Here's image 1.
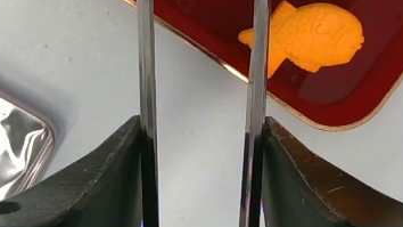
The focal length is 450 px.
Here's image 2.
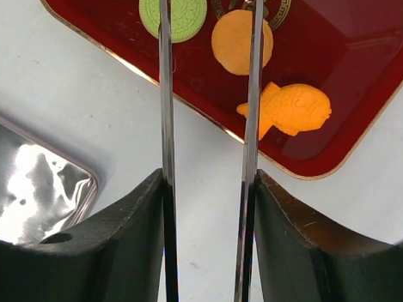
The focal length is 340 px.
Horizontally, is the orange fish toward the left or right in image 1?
right
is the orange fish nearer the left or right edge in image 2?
right
